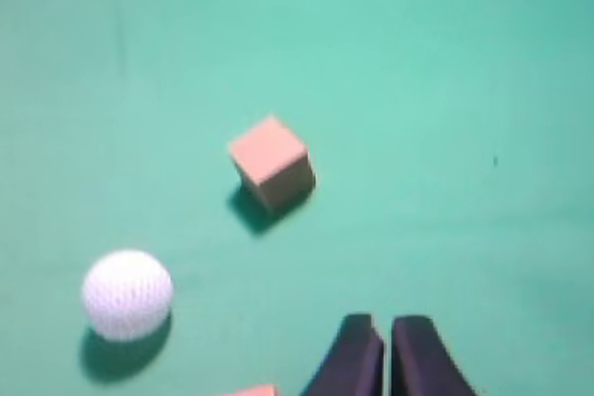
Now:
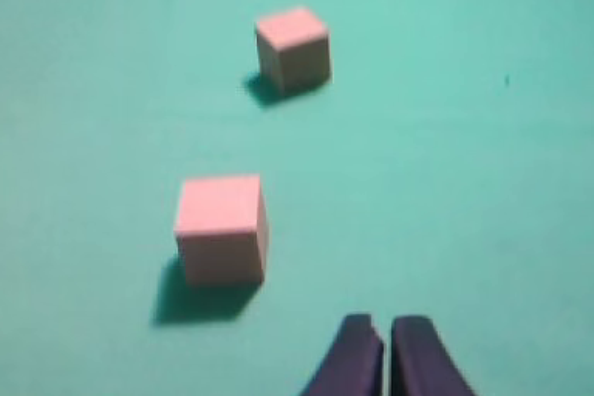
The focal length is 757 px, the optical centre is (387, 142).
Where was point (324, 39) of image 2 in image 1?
[303, 157]
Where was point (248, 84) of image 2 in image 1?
[232, 202]
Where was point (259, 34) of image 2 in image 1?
[236, 164]
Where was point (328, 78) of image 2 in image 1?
[314, 185]
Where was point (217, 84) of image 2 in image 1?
[202, 207]
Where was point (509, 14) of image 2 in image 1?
[482, 56]
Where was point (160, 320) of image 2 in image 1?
out of view
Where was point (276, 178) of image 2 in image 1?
[283, 332]
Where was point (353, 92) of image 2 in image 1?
[339, 197]
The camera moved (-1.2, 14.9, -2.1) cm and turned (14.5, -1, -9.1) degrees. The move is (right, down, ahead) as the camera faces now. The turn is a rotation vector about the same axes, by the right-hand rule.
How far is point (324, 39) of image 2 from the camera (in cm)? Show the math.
In image 1: (303, 157)
Lens distortion: small
Corrected for the turn = (303, 157) rotated by (-14.5, 1, 9.1) degrees = (297, 340)
Disparity in y = 340 - 39 = 301 px
Pixels from centre = 340 - 142 = 198 px
Depth = (focal length · move down - pixels from centre · move ahead) / disparity = (757 · 14.9 - 198 · (-2.1)) / 301 = (11279.3 - (-415.8)) / 301 = 11695.1 / 301 = 38.9 cm
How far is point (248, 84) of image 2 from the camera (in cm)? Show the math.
In image 1: (232, 202)
Lens distortion: small
Corrected for the turn = (232, 202) rotated by (-14.5, 1, 9.1) degrees = (215, 375)
Disparity in y = 375 - 84 = 291 px
Pixels from centre = 375 - 142 = 233 px
Depth = (focal length · move down - pixels from centre · move ahead) / disparity = (757 · 14.9 - 233 · (-2.1)) / 291 = (11279.3 - (-489.3)) / 291 = 11768.6 / 291 = 40.4 cm
